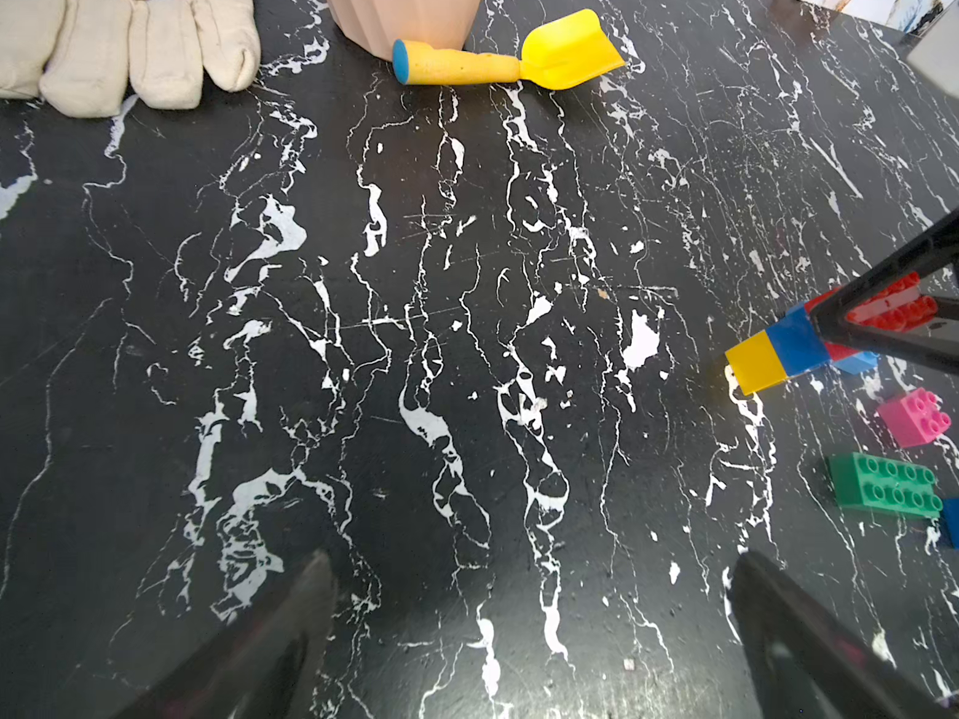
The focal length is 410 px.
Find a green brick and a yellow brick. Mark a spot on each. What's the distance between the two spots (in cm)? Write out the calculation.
Green brick: pixel (878, 484), depth ≈ 27.0 cm
Yellow brick: pixel (755, 361), depth ≈ 27.1 cm
Difference across the image ≈ 11.0 cm
Depth difference = 27.1 - 27.0 = 0.1 cm
Distance = √(difference across the image² + depth difference²) = √(11.0² + 0.1²) = 11.0 cm
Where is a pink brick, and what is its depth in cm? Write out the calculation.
Pixel: (911, 415)
Opposite edges: (891, 432), (938, 403)
Size in pixels = √((938 - 891)² + (432 - 403)²) = 55 px
Physical size ≈ 4.0 cm
Depth = focal length · physical size / size in pixels = 410 · 4.0 / 55 = 29.8 cm
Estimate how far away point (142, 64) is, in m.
0.245
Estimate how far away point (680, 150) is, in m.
0.373
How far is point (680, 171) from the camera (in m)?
0.362
